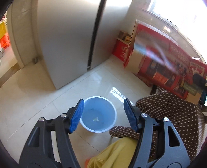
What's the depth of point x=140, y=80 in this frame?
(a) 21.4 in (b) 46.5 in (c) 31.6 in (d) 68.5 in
b

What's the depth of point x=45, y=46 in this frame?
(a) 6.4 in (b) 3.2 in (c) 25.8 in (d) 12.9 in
d

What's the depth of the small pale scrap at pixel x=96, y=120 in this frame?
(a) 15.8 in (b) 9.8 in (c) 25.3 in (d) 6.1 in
c

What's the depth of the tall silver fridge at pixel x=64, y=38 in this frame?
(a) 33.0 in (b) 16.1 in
b

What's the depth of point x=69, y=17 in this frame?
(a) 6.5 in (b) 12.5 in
b

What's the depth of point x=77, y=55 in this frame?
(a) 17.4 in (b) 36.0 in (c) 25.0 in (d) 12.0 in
c

